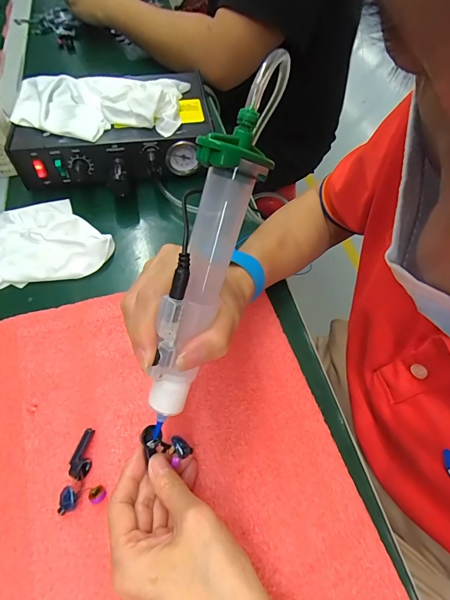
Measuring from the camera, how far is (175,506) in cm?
20.9

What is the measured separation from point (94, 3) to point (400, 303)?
27.00 inches

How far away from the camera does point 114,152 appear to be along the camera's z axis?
40.9cm

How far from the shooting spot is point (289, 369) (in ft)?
1.023

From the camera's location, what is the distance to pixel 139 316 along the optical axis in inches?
7.80

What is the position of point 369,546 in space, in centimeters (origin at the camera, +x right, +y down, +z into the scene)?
(9.9, 16.8, 24.2)

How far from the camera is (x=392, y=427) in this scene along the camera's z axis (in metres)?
0.283

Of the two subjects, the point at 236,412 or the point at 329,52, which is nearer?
the point at 236,412

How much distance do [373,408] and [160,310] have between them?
0.713 feet

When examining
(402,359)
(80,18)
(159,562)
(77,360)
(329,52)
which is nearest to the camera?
(159,562)

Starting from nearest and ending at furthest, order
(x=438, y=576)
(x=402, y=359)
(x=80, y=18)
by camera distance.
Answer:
1. (x=402, y=359)
2. (x=438, y=576)
3. (x=80, y=18)

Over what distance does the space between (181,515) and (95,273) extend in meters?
0.252

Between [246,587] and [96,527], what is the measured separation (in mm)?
118

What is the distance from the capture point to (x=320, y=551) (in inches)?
9.46

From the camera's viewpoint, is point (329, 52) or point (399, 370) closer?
point (399, 370)

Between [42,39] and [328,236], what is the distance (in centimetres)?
66.2

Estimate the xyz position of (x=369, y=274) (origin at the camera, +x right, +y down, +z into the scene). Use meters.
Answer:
(0.126, -0.022, 0.310)

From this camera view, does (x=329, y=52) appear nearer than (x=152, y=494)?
No

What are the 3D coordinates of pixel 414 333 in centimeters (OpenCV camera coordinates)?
(14.1, 2.5, 26.4)

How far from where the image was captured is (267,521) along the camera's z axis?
0.818 ft

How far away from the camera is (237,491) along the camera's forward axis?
0.259m

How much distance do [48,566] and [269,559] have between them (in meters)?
0.144

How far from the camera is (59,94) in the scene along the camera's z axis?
436 mm
